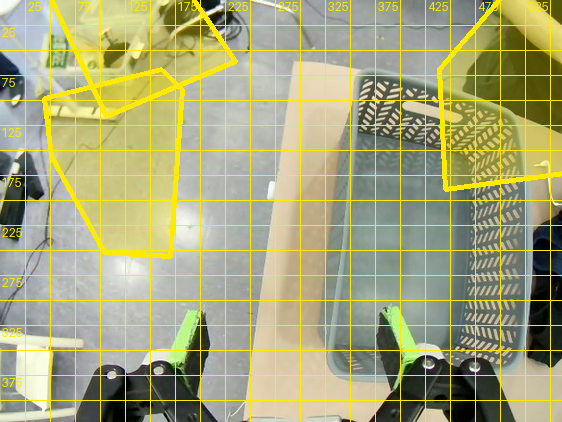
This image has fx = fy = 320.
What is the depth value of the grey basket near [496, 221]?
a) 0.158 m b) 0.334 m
b) 0.334 m
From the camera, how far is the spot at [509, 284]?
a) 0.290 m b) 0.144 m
a) 0.290 m
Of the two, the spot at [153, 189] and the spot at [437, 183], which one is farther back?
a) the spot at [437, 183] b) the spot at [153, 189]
b) the spot at [153, 189]
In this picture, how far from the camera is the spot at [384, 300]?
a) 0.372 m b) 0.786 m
a) 0.372 m
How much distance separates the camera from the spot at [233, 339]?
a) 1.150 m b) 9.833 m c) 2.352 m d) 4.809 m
a) 1.150 m
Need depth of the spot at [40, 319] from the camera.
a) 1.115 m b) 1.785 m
a) 1.115 m
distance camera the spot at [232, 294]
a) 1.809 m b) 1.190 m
b) 1.190 m
